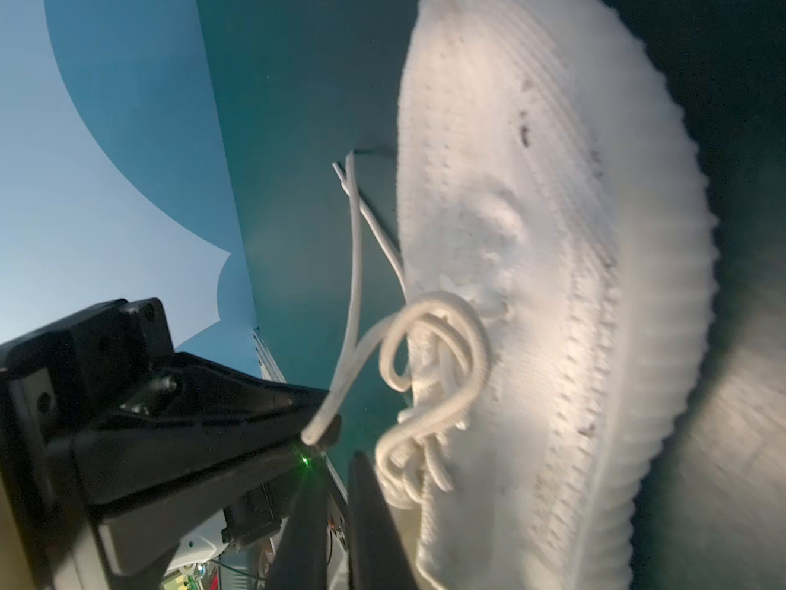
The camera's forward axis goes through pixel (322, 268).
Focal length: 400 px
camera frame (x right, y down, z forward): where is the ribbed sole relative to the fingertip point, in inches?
[2.7, -3.1, -0.1]
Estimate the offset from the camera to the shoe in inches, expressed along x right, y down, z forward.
[2.2, -0.2, 3.9]
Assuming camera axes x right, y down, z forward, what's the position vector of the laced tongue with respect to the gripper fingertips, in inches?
[1.3, -1.2, 1.2]
